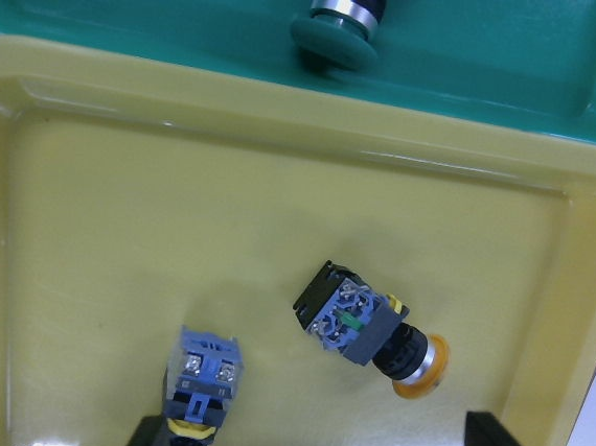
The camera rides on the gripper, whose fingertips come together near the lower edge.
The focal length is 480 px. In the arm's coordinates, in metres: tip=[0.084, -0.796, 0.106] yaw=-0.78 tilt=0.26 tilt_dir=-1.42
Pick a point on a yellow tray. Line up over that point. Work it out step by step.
Yellow tray: pixel (131, 198)
Going straight down, the gripper lands at: (263, 320)
Gap right in the picture: about -0.060 m
Gap up in the picture: about 0.067 m
Picture right, in the arm's axes = (cos(yaw), sin(yaw)) = (cos(-0.78), sin(-0.78)) = (0.711, -0.703)
Picture up, in the arm's axes = (-sin(yaw), cos(yaw)) = (0.703, 0.711)
Move = gap right * picture right + gap up * picture up = -0.060 * (0.711, -0.703) + 0.067 * (0.703, 0.711) = (0.004, 0.090) m
Target = tip + move = (0.084, -0.796) + (0.004, 0.090) = (0.088, -0.706) m
Length of the move = sqrt(0.004^2 + 0.090^2) = 0.090 m
Lined up already (within 0.02 m)? 0.090 >= 0.02, so no
